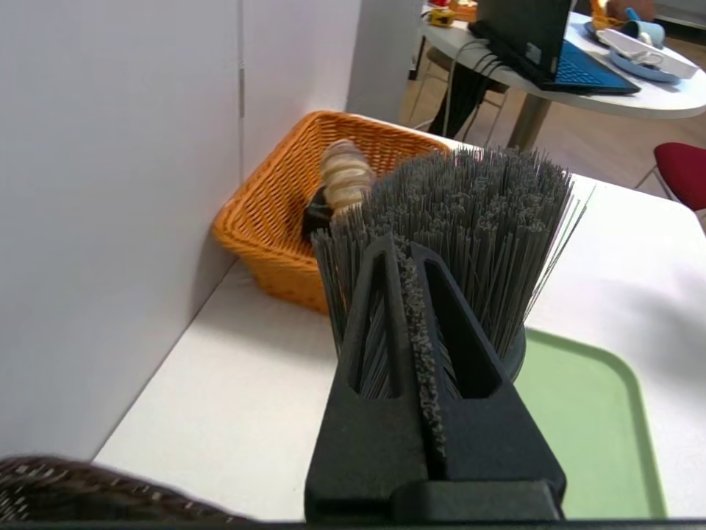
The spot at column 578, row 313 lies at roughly 53 cm from the camera.
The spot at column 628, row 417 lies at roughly 44 cm from the camera.
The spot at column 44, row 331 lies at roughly 27 cm from the camera.
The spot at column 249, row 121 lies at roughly 44 cm from the camera.
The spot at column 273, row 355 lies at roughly 45 cm from the camera.
